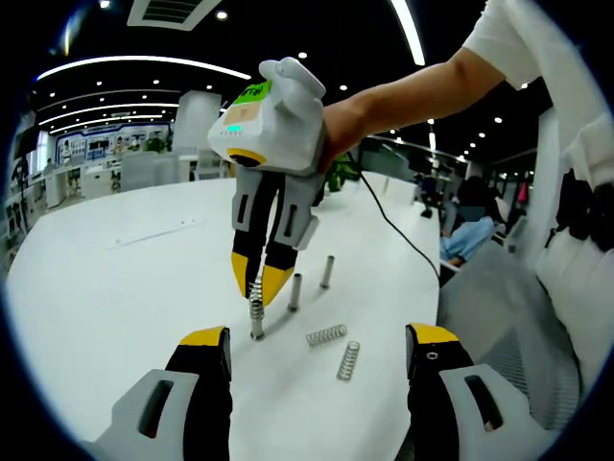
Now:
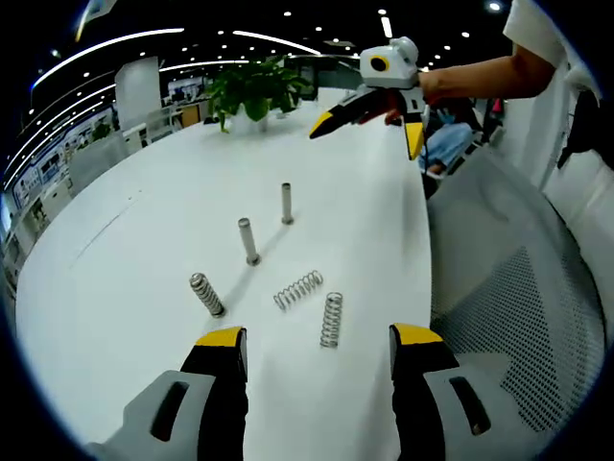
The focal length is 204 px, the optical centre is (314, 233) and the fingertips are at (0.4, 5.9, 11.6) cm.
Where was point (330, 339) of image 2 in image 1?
[345, 375]
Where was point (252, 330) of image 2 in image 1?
[283, 358]
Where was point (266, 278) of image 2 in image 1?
[301, 322]
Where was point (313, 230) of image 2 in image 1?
[344, 296]
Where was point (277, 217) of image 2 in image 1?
[317, 280]
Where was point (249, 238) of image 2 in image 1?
[297, 290]
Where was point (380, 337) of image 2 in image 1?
[384, 380]
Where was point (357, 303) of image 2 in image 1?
[370, 353]
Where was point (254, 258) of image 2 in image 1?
[294, 307]
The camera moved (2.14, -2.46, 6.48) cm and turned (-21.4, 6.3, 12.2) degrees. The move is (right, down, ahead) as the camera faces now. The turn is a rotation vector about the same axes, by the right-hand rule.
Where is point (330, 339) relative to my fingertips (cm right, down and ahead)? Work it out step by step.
Match in image 1: (345, 375)
Lens distortion: too large to triangulate
Depth by eye ≈ 16.6 cm
Right of the camera ≈ 1.4 cm
Down from the camera ≈ 9.5 cm
Offset = (right, down, depth) - fingertips = (1.4, 9.5, 16.6) - (0.4, 5.9, 11.6) = (1.0, 3.6, 5.0) cm
Would closing now pinch that exact spot? no
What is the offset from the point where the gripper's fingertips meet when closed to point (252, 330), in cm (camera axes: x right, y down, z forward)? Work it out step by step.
Match in image 1: (283, 358)
Lens distortion: too large to triangulate
Depth by eye ≈ 16.9 cm
Right of the camera ≈ -5.8 cm
Down from the camera ≈ 9.1 cm
Offset = (right, down, depth) - fingertips = (-5.8, 9.1, 16.9) - (0.4, 5.9, 11.6) = (-6.2, 3.2, 5.3) cm
Would closing now pinch that exact spot? no
